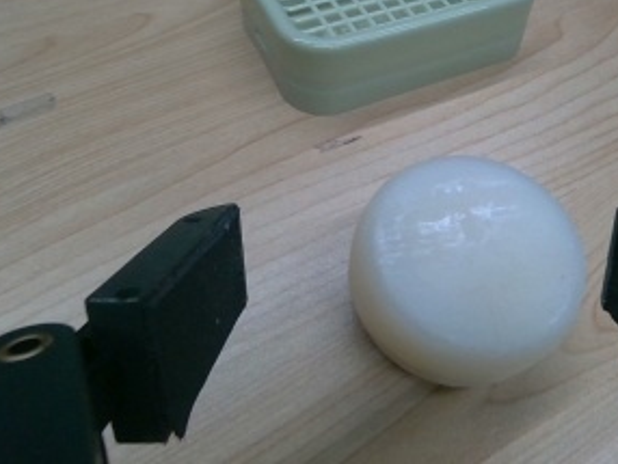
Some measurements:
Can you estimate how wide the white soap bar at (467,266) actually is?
Probably around 2.5 inches.
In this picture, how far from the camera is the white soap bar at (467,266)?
Somewhere near 4.8 inches.
